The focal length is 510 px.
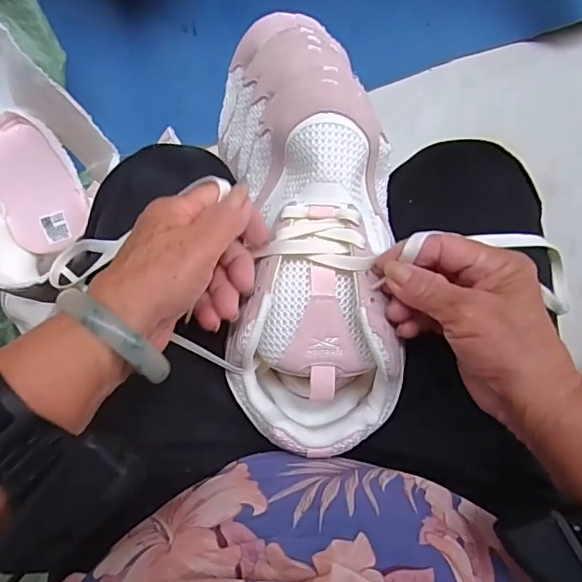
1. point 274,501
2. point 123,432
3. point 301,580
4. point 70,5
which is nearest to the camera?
point 301,580

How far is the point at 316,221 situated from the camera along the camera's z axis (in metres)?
0.323

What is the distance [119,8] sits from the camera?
29.82 inches

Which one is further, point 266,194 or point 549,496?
point 266,194

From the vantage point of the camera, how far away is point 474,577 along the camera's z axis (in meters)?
0.266

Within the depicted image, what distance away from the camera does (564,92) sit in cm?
78.5

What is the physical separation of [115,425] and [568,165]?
0.734 m

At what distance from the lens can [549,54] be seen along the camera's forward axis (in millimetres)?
784

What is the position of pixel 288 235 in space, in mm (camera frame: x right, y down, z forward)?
(-2, -35, 322)

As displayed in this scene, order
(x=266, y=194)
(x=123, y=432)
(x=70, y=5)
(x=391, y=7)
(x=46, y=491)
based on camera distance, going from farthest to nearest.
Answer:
1. (x=391, y=7)
2. (x=70, y=5)
3. (x=266, y=194)
4. (x=123, y=432)
5. (x=46, y=491)

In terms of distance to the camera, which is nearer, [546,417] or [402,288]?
[546,417]

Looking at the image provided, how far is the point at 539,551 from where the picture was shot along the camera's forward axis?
252 millimetres

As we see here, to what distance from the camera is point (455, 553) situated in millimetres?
271

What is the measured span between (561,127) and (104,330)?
76.8cm

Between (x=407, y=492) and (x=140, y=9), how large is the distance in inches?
30.26

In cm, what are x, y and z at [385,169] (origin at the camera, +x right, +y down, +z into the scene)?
(6.5, -8.4, 36.3)

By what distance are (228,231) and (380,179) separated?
0.141 m

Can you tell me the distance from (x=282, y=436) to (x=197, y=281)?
0.121 meters

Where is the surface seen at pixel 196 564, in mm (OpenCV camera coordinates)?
(-50, 144, 259)

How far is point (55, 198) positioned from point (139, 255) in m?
0.253

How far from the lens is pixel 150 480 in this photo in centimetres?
31.3

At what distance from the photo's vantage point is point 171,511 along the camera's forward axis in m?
0.296
